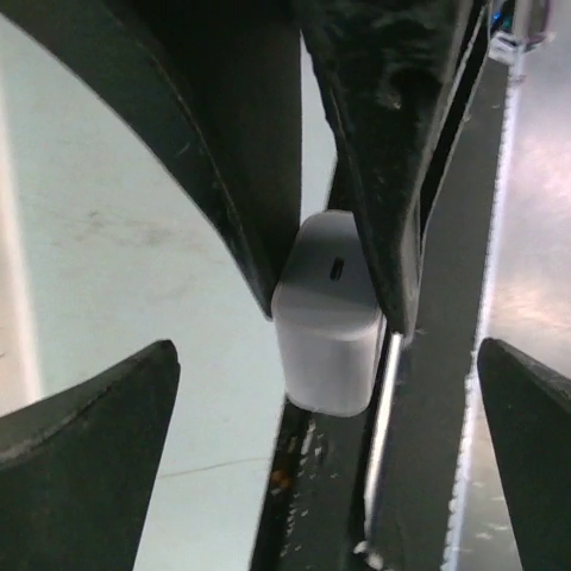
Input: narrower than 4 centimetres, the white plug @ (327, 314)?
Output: yes
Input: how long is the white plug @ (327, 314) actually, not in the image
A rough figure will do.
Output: 6 centimetres
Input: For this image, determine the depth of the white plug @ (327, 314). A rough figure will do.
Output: 12 centimetres
